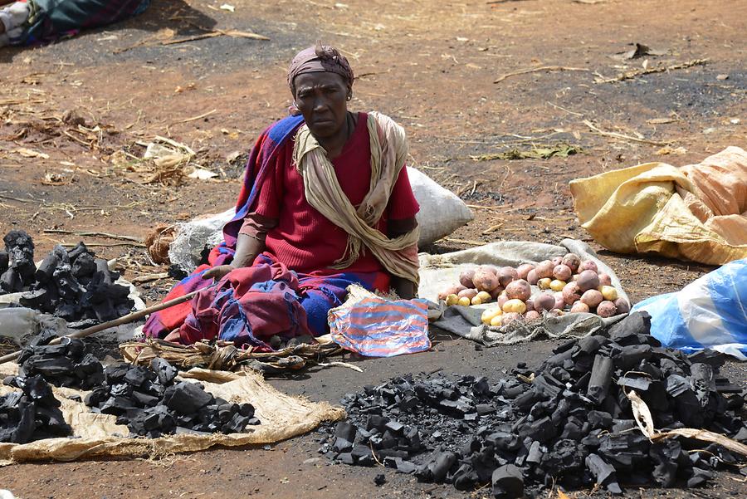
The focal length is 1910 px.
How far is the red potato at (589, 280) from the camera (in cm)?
1039.6
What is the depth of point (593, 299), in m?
10.159
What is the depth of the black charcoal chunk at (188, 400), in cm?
759.5
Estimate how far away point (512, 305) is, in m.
10.220
